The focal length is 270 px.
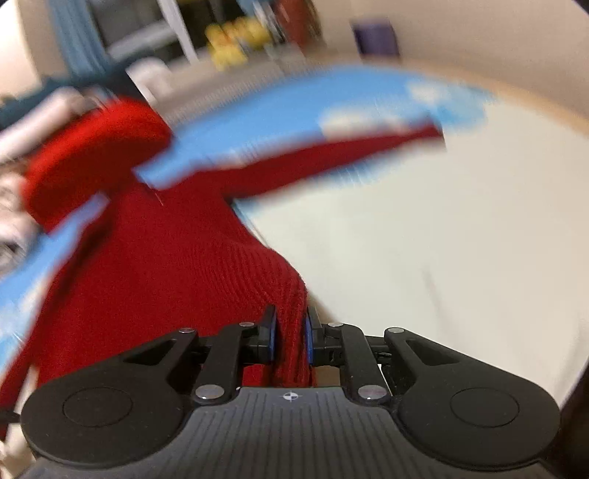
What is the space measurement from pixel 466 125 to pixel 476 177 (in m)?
0.200

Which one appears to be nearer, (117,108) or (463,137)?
(463,137)

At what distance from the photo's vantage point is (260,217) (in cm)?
40.5

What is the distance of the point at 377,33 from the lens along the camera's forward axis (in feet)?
3.241

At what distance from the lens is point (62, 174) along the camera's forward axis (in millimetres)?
611

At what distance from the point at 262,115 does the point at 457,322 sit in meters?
0.771

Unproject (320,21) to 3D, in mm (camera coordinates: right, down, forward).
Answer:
(161, -1241, 1133)

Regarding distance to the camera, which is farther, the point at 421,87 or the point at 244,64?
the point at 244,64

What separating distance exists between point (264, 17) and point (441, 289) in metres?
1.913

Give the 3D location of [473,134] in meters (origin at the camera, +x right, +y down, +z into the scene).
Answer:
(0.355, -0.219, 0.418)

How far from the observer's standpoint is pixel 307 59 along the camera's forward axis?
1255 mm

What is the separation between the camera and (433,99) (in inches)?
22.23

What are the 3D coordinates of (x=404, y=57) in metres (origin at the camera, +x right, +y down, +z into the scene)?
(0.578, -0.968, 1.072)

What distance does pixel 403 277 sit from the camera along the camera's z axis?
267mm

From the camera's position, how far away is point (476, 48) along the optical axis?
0.718 m

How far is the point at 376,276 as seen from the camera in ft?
0.917

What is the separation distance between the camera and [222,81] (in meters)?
1.149

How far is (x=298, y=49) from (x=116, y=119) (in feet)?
3.404

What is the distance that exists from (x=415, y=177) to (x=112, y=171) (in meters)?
0.847

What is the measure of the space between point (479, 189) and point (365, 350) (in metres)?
0.361

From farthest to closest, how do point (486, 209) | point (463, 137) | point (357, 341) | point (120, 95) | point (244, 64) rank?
1. point (244, 64)
2. point (120, 95)
3. point (463, 137)
4. point (486, 209)
5. point (357, 341)

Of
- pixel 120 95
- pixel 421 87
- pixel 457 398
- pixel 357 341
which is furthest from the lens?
pixel 120 95

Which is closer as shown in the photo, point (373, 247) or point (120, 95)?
point (373, 247)
